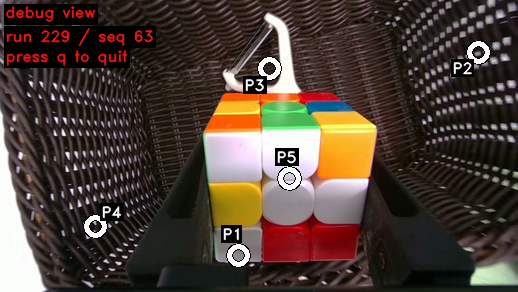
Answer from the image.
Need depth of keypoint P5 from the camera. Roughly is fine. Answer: 10 centimetres
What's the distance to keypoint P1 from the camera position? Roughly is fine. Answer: 11 centimetres
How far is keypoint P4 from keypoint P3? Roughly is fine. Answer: 18 centimetres
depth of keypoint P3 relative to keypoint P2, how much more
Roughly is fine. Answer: 8 centimetres
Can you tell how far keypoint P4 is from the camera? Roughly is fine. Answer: 17 centimetres
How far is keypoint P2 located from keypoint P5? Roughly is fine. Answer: 15 centimetres
